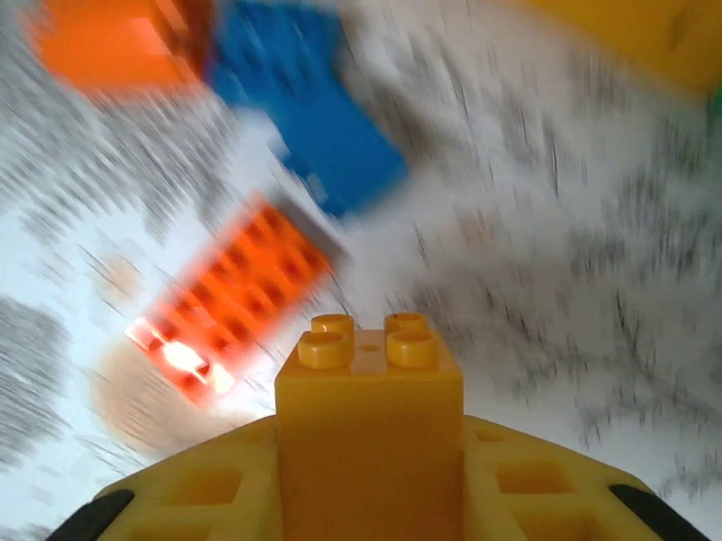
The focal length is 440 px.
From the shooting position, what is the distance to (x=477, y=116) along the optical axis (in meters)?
0.137

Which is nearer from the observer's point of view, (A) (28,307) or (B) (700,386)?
(B) (700,386)

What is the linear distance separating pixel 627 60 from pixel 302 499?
0.146 metres

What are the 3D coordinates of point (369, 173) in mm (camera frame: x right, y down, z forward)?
(1, -24, 109)

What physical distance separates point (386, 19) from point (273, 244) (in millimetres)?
80

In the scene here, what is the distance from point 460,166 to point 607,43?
0.055 metres

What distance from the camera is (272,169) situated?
14.4 centimetres

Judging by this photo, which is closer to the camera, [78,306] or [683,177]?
[683,177]

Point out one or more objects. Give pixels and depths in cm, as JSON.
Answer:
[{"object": "floral-printed worktop", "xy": [542, 259], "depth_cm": 13.6}, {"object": "small yellow plastic brick", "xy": [369, 411], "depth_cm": 7.1}]

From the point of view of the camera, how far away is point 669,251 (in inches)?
5.19

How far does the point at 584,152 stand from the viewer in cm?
13.4

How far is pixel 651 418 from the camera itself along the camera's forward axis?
134 mm

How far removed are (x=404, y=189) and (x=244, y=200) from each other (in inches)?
2.08

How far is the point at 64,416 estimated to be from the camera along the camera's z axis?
0.155 metres

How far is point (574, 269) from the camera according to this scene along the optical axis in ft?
0.443

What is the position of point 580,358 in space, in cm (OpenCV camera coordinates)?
(6.7, 2.8, 13.6)

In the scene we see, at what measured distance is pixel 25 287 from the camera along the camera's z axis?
0.155 m

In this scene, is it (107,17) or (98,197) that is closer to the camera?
(107,17)
